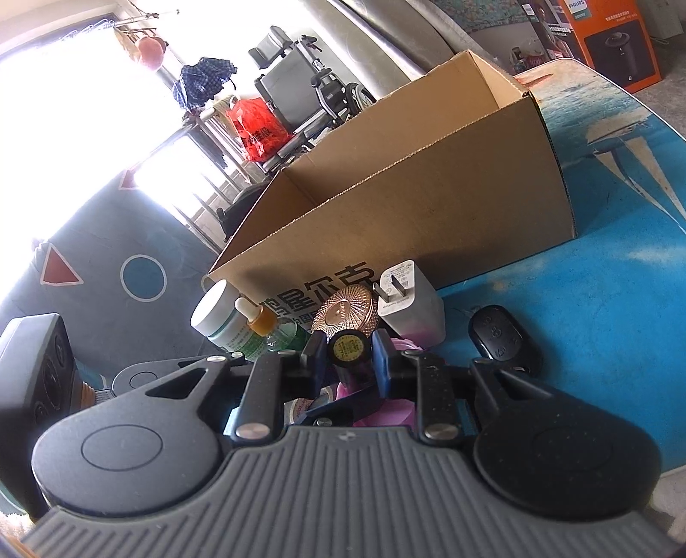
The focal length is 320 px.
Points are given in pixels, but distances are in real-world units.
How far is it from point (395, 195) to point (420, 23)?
126.4 cm

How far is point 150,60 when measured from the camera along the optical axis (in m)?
1.158

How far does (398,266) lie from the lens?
0.229 metres

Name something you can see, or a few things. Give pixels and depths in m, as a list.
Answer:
- cardboard box [429,206]: 0.200 m

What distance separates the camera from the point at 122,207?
4.012 feet

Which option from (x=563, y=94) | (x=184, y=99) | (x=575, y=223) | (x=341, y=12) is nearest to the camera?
(x=575, y=223)

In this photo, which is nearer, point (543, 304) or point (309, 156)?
point (543, 304)

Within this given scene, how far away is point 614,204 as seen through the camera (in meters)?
0.180

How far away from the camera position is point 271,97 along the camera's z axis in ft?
5.775

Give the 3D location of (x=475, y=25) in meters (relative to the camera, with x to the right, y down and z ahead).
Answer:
(0.728, -1.357, 1.353)

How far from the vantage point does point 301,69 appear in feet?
5.240

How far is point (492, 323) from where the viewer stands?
184 millimetres

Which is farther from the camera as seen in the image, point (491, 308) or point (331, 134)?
point (331, 134)

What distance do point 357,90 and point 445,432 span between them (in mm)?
1742

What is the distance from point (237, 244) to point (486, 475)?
0.342 meters

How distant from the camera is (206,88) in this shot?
1.378 meters

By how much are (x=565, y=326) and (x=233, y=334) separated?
0.247 meters

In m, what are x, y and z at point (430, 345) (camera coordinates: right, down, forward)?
(0.059, 0.058, 0.220)
